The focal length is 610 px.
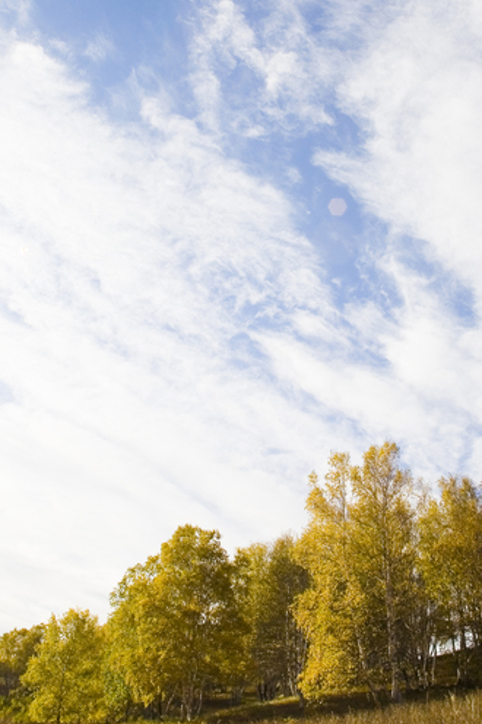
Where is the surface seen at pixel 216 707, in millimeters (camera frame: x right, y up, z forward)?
(-1610, -25690, 54005)

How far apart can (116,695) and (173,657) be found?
1630cm

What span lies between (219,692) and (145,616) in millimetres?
38976

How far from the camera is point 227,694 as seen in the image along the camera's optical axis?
66.2m

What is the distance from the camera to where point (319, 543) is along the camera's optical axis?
2850cm

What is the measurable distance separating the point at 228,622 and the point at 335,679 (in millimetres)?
8618

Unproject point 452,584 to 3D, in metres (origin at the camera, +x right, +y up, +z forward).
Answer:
(10.40, -10.52, 32.58)

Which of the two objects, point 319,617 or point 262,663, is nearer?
point 319,617

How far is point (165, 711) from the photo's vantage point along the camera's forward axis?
45.6 m

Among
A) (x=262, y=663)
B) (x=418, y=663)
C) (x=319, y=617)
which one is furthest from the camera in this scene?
(x=262, y=663)

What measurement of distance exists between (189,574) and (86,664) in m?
18.4

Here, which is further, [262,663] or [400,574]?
[262,663]

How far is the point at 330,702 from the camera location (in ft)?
116

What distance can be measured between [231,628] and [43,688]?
22.6 meters

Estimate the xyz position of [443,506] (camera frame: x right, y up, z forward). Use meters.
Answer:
(11.19, -7.69, 35.72)

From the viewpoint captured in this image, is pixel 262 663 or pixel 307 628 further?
pixel 262 663

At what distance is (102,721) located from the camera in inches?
1894

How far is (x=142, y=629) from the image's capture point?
33967mm

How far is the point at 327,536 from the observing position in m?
28.4

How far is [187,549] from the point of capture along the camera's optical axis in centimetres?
3496

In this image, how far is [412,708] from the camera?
1835 cm

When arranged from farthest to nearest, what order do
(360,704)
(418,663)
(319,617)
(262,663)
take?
(262,663)
(418,663)
(360,704)
(319,617)

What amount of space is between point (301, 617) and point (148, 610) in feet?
29.4
